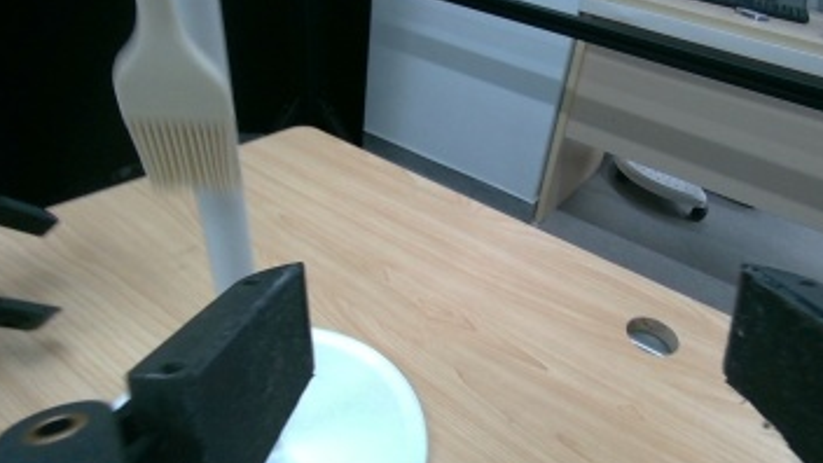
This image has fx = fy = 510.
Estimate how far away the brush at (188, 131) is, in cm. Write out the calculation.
Physical span ≈ 2.5 cm
Opposite edges: (135, 138), (235, 125)
Apparent span = √((235 - 135)² + (138 - 125)²) = 101 px
Distance = focal length · physical span / apparent span = 510 · 2.5 / 101 = 12.6 cm
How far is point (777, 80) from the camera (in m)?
0.93
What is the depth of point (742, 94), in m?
1.26
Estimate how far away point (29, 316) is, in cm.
35.0
